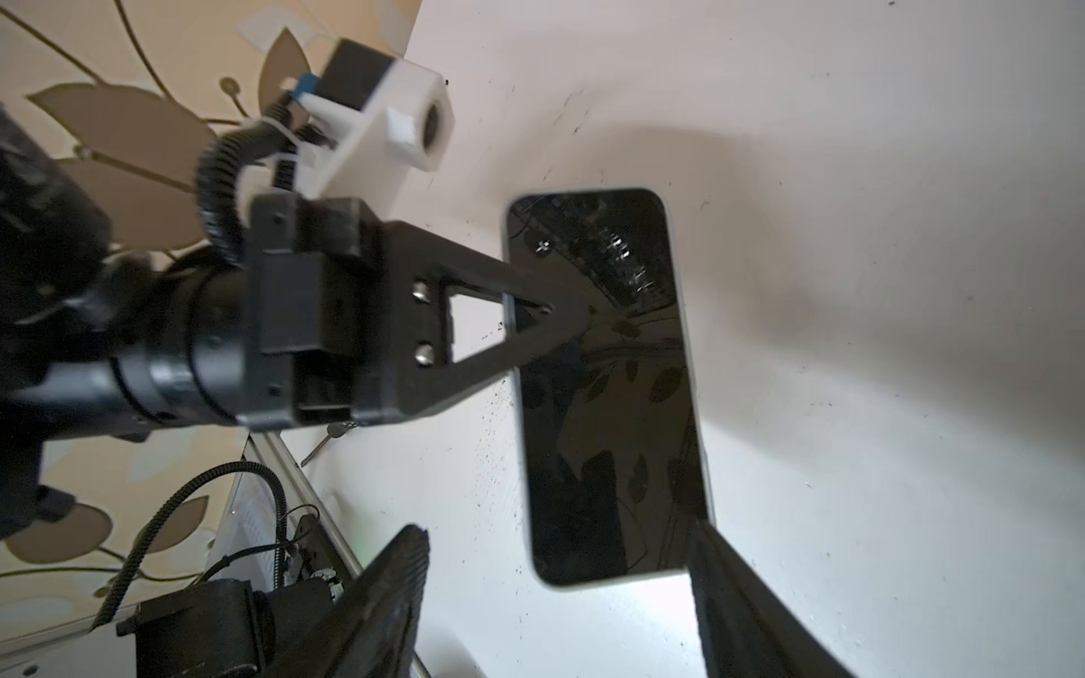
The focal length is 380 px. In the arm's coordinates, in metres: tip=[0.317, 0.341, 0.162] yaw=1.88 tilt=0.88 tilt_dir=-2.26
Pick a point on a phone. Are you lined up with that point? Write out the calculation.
Phone: at (604, 382)
Spot straight below the gripper: (655, 497)
Error right in the picture: about -0.017 m
Error up in the picture: about 0.045 m
Picture right, in the arm's axes = (cos(yaw), sin(yaw)) = (cos(1.88), sin(1.88)) = (-0.304, 0.953)
Picture up, in the arm's axes = (-sin(yaw), cos(yaw)) = (-0.953, -0.304)
Move = error right * picture right + error up * picture up = -0.017 * (-0.304, 0.953) + 0.045 * (-0.953, -0.304) = (-0.038, -0.030) m
Goal = tip + move = (0.317, 0.341) + (-0.038, -0.030) = (0.279, 0.311) m
Length of the move = sqrt((-0.038)^2 + (-0.030)^2) = 0.048 m
Lined up (within 0.02 m)? 0.048 >= 0.02, so no
